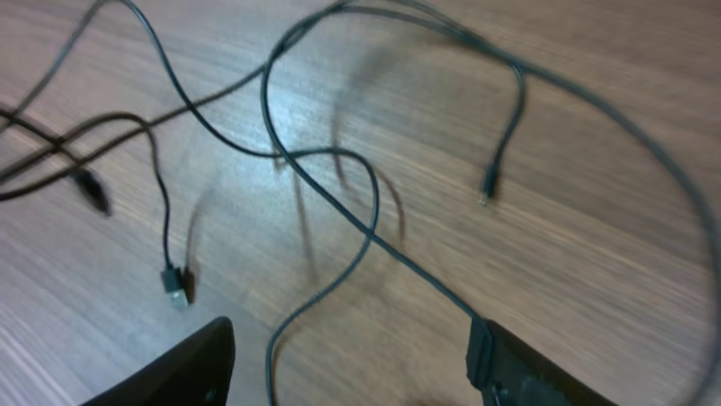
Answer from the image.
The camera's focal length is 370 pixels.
Compared with the fingertips, the plug at (171, 275) sits off to the side by 13.6 centimeters left.
The along-axis distance from the fingertips to the plug at (171, 275) works out to 14.7 centimeters.
